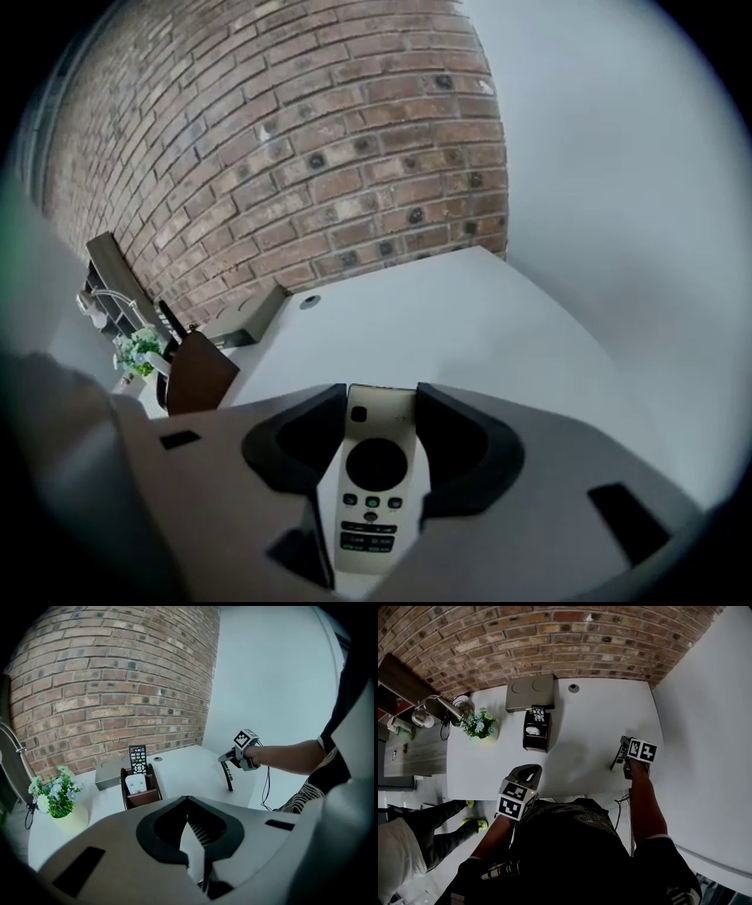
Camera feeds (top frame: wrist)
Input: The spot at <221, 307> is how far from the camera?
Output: The camera is 50.5 centimeters from the spot at <221, 307>.
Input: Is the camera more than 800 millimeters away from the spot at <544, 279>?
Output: No
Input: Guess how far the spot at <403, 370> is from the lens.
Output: Maybe 22.7 centimeters.
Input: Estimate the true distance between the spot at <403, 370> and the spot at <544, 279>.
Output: Estimated: 39.9 centimeters.
